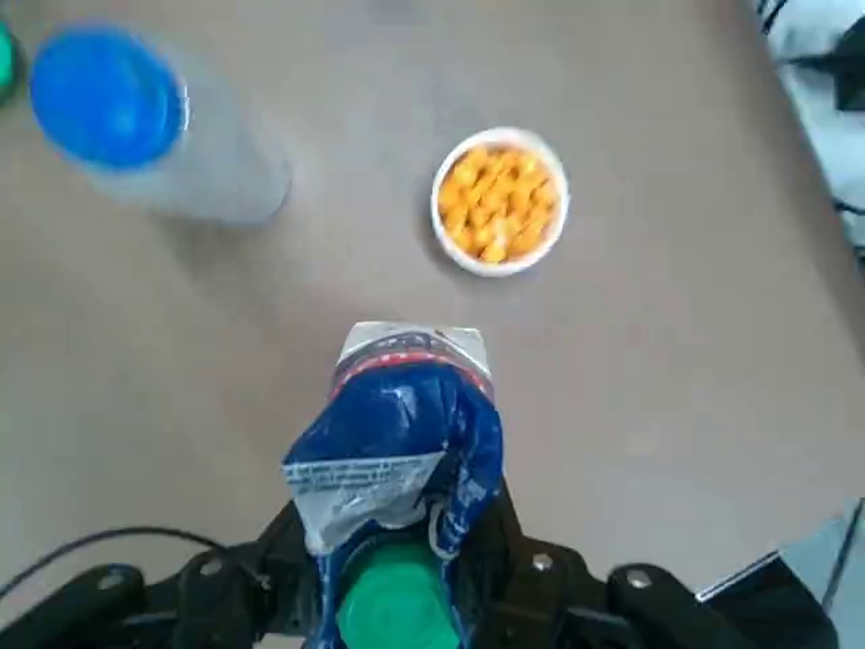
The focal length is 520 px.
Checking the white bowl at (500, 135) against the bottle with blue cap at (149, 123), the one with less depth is the bottle with blue cap.
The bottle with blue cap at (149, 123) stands 25.0 cm high.
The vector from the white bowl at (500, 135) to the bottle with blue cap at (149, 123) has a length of 27.7 cm.
